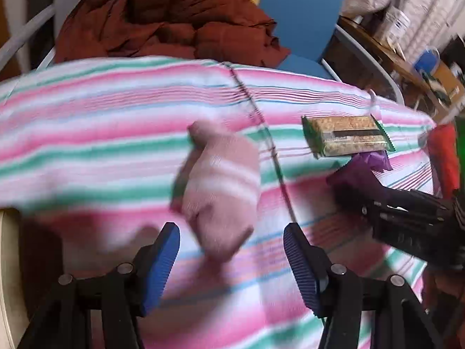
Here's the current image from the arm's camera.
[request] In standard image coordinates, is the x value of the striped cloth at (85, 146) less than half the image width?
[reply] Yes.
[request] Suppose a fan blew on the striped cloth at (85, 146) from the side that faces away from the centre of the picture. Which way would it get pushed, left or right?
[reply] Right.
